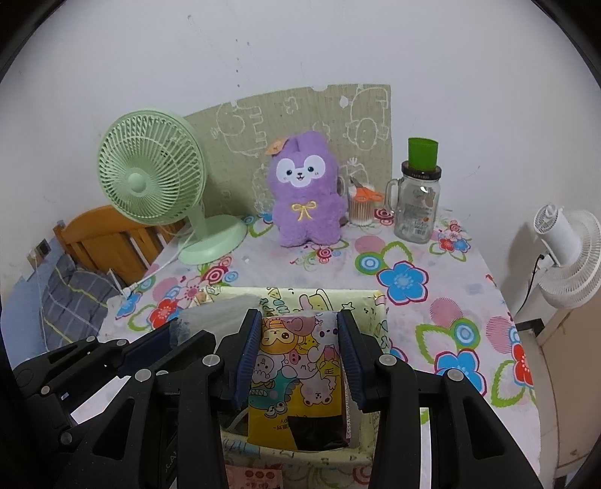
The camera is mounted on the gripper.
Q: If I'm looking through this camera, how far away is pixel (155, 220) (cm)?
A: 35.9 cm
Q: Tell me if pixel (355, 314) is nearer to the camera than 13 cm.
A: no
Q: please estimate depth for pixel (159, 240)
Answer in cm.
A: 67.5 cm
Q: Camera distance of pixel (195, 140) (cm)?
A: 28.7 cm
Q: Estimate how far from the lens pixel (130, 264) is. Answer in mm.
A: 749 mm
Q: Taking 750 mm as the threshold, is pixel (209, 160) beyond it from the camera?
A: no
